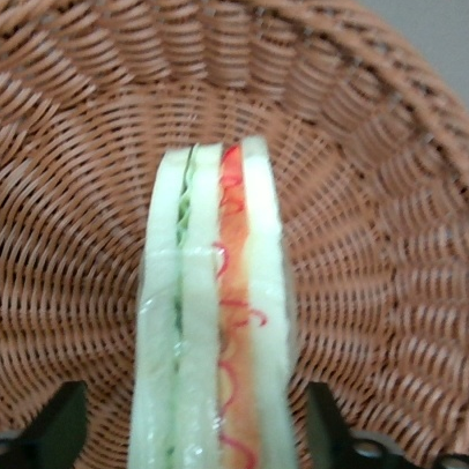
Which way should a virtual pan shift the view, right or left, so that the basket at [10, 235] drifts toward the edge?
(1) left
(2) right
(2)
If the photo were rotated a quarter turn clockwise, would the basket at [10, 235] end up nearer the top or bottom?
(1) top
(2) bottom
(1)
